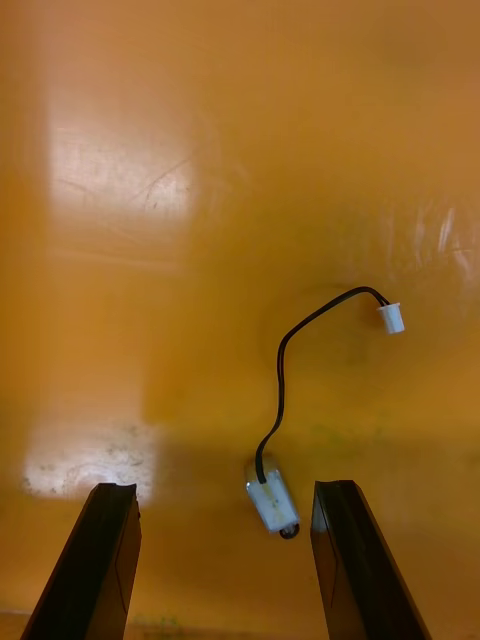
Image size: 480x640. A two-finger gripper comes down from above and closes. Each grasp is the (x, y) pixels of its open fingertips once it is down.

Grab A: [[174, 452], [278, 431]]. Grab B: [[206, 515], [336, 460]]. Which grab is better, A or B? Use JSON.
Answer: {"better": "B", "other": "slips"}

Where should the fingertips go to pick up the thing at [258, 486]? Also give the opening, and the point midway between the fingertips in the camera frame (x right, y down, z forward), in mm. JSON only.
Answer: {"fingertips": [[219, 502], [316, 462]], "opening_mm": 34, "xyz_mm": [12, 56, 127]}

